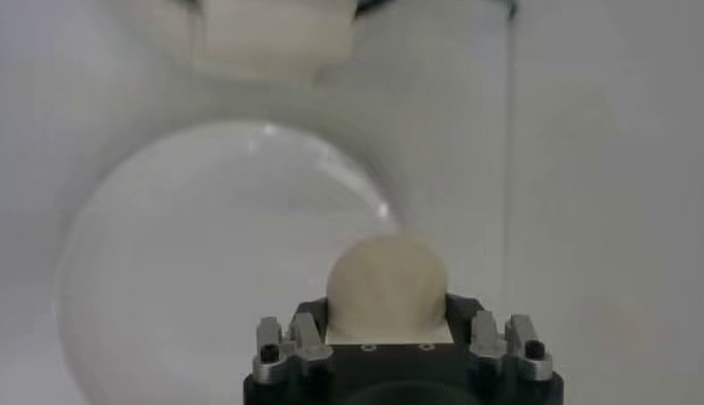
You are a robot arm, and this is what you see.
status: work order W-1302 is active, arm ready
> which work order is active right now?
W-1302
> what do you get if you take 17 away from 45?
45 minus 17 is 28.
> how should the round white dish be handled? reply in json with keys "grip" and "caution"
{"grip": "hold it gently by the rim and keep it level", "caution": "avoid knocking or dropping it, since it may be breakable"}
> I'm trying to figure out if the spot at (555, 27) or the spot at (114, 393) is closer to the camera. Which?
The spot at (114, 393)
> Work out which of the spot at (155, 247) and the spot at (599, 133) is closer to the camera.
The spot at (155, 247)
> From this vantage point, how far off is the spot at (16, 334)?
342 mm
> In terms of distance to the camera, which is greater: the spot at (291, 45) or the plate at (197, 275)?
The plate at (197, 275)
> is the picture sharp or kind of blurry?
it's fairly blurry and soft, especially toward the top.
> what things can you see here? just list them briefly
a white plate, a rounded beige object, a black and silver gripper, a blurry beige item at the top, a pale surface
